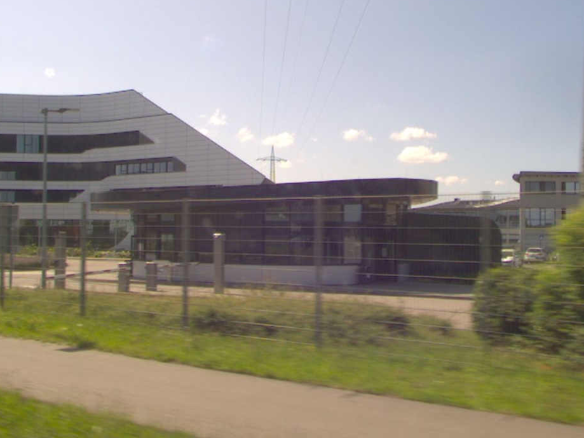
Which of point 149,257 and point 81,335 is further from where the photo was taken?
point 149,257

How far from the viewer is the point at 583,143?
1058cm

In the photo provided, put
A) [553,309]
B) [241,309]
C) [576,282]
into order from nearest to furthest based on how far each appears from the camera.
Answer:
[576,282] → [553,309] → [241,309]

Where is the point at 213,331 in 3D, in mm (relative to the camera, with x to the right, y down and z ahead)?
(-1212, 1686, 9781)

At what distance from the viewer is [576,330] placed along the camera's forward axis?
8.52 meters

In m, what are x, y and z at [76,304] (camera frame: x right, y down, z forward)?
(-4.03, 1.53, 11.74)

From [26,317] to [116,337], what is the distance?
2.73 m

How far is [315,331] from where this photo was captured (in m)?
9.75

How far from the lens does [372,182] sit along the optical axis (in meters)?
28.7

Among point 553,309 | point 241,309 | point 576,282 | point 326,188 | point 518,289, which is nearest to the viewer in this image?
point 576,282

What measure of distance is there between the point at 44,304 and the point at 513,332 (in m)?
9.17

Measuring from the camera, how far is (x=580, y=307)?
8385mm

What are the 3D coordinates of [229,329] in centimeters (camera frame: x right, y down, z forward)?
(-101, 172, 1013)

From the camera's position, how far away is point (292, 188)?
96.0 feet

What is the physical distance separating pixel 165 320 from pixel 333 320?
2.95 meters

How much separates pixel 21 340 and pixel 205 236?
10.1ft

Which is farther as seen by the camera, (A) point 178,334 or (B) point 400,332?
(B) point 400,332

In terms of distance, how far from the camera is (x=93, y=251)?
1138 centimetres

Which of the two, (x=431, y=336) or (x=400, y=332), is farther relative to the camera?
(x=431, y=336)

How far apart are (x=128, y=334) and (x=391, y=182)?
2101 centimetres

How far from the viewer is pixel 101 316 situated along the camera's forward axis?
11285 mm

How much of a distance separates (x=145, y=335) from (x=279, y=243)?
242 cm

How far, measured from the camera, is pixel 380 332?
33.9 feet
